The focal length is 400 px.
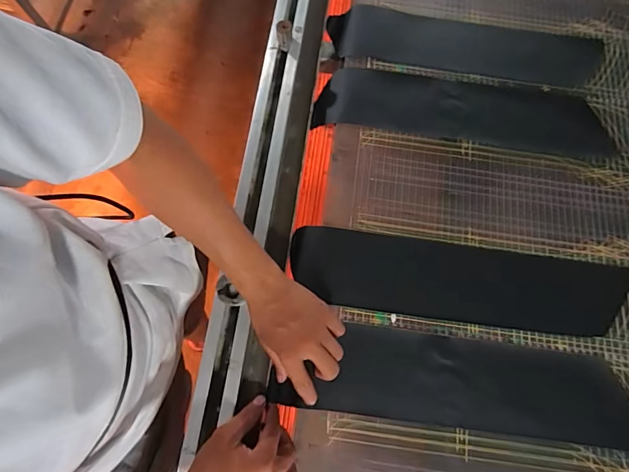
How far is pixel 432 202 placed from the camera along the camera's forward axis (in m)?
0.575

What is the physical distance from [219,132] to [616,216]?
1.307 meters

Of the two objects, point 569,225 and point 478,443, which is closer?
point 478,443

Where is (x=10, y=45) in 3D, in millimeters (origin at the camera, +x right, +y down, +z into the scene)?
(-167, -105, 210)

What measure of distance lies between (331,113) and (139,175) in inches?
13.14

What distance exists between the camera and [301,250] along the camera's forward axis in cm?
56.7

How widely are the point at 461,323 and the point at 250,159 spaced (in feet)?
1.208

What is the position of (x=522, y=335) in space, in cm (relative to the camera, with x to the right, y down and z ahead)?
(27.5, 12.8, 53.6)

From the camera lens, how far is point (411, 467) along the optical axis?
498 millimetres

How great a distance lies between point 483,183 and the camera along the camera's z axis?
0.583 meters

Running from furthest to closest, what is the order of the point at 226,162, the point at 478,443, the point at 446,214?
1. the point at 226,162
2. the point at 446,214
3. the point at 478,443

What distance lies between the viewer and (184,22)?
1542 mm

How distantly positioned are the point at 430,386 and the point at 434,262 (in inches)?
6.26

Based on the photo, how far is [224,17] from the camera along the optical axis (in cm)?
153.6

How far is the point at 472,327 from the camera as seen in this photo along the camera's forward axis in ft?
1.762

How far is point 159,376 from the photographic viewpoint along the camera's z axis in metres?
0.537

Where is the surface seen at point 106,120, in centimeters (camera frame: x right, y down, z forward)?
(-14.8, -8.4, 27.7)

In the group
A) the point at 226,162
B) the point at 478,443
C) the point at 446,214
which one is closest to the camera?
the point at 478,443

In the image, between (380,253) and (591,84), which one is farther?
(591,84)

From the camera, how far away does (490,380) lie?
0.516 meters

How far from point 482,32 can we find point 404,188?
32.9 cm

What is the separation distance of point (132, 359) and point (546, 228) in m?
0.563
